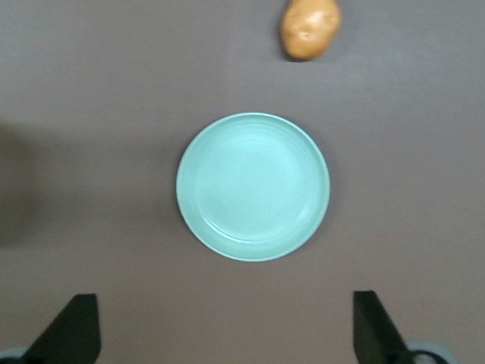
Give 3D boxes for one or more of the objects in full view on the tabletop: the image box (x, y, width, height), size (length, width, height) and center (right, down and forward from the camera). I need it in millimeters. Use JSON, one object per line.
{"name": "turquoise plate", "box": [176, 113, 154, 148], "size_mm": [194, 193, 19], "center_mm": [14, 7, 582]}

